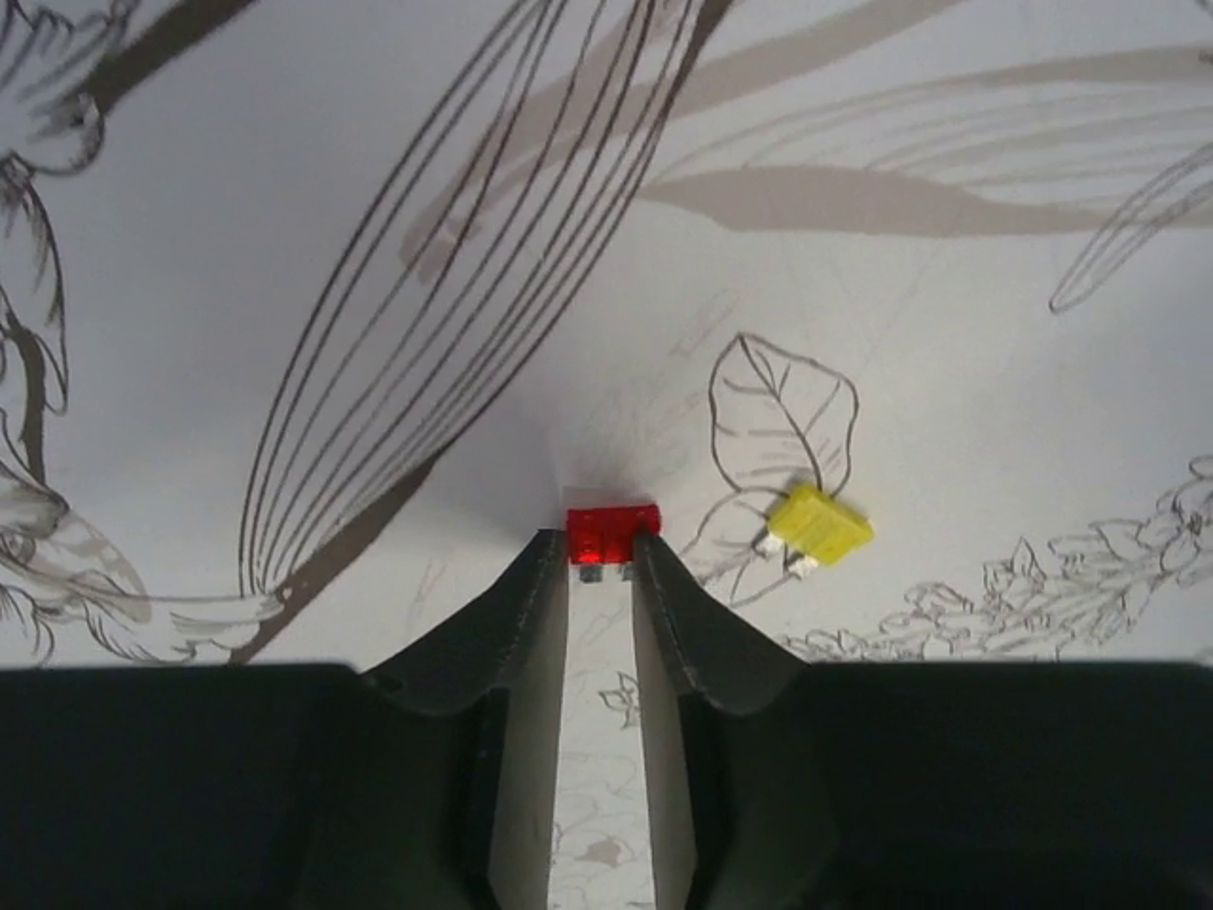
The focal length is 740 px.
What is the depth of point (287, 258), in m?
0.123
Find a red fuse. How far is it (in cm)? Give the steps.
Location: (599, 531)
Endpoints: (612, 506), (616, 563)
Apparent span = √((616 − 612)² + (563 − 506)²) = 57 px
Physical span ≈ 1.2 cm
Distance = focal length × physical span ÷ apparent span = 740 × 1.2 ÷ 57 = 15.6 cm
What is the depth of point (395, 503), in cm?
14.8
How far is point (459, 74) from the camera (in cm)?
11.0
